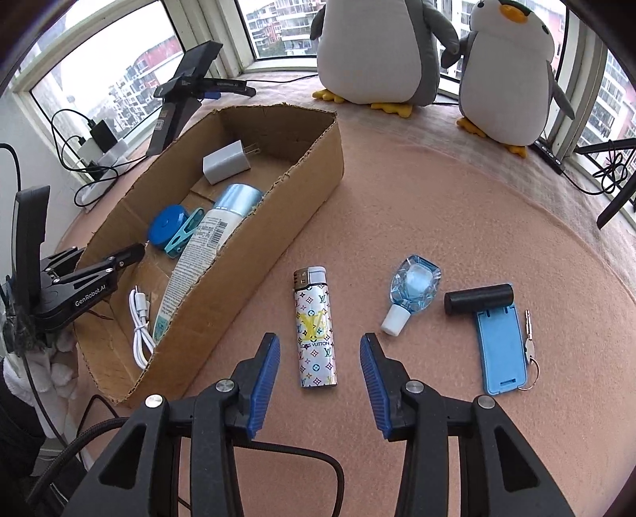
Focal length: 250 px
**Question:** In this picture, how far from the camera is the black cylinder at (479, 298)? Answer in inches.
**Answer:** 5.4 inches.

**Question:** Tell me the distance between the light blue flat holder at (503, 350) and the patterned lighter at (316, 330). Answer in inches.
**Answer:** 5.2 inches.

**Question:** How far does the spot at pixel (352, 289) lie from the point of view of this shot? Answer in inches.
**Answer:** 6.7 inches.

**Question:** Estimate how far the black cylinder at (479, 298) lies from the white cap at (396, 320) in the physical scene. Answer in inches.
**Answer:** 2.3 inches.

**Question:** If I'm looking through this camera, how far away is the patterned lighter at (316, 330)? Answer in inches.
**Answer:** 6.0 inches.

